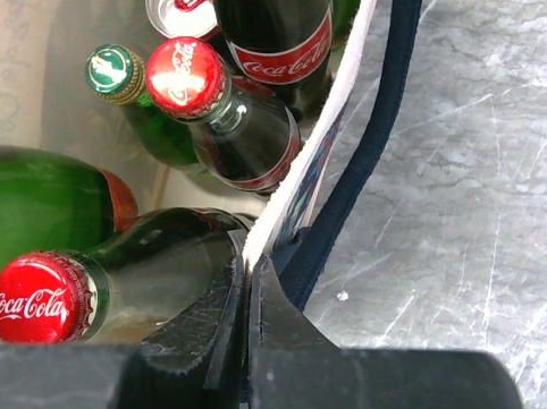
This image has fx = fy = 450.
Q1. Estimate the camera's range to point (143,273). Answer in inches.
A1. Estimated at 6.1 in.

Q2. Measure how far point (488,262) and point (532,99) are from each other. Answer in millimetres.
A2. It's about 139 mm.

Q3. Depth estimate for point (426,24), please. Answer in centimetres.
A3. I'd say 38.2 cm.

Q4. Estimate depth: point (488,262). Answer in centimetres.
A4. Point (488,262) sits about 36.6 cm away.

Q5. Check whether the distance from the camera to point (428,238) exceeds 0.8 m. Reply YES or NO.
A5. NO

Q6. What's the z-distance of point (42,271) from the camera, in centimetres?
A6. Close to 11.2 cm.

